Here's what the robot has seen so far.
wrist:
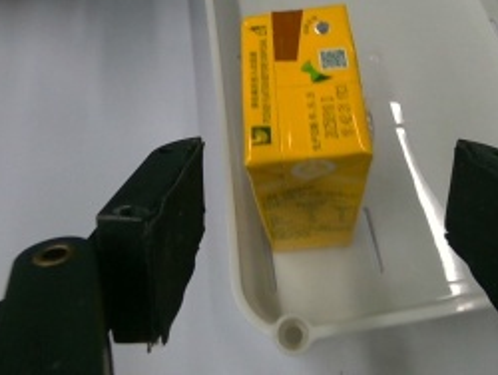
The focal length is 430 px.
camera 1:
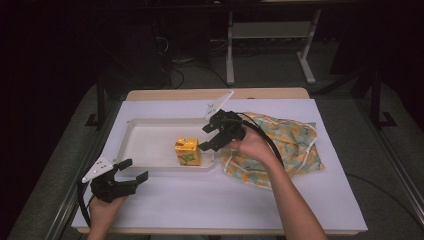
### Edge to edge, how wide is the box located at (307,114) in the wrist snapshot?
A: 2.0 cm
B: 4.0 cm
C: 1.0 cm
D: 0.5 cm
B: 4.0 cm

